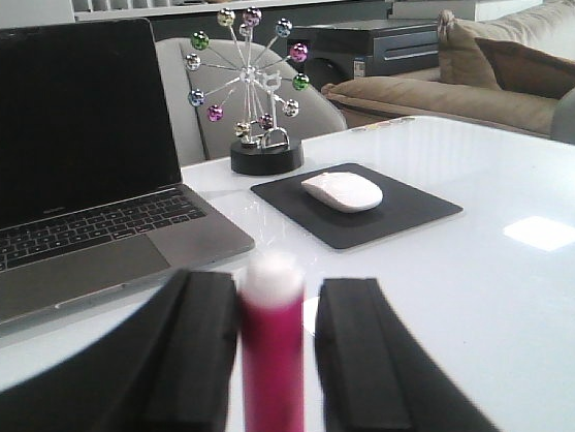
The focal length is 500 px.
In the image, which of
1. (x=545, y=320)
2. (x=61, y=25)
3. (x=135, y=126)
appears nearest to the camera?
(x=545, y=320)

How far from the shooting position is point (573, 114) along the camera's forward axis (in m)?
0.876

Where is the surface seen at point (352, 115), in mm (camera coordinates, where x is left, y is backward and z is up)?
(-213, -1646, 330)

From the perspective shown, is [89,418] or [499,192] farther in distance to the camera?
[499,192]

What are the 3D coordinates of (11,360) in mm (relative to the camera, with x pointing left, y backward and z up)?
(192, -360, -100)

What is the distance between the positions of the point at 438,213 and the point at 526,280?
13.6cm

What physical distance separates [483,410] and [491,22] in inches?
68.10

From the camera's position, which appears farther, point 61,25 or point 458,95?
point 458,95

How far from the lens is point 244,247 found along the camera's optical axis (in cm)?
47.6

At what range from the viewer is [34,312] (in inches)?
15.59

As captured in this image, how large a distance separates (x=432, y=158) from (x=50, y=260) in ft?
1.632

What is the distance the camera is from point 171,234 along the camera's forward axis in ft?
1.672

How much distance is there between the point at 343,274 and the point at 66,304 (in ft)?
0.743

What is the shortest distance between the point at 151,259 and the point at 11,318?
119 millimetres

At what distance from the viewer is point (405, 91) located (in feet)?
4.900

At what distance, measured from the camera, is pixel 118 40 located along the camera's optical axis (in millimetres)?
574

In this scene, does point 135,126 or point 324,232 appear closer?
point 324,232

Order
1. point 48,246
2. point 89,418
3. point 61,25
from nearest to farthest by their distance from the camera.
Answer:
point 89,418, point 48,246, point 61,25

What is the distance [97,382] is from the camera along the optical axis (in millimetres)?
74

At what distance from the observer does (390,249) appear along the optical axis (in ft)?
1.552

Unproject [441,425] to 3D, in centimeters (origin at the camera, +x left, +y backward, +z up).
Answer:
(-2.1, -7.3, -2.9)

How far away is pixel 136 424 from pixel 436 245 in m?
0.433

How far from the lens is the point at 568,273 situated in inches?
16.65
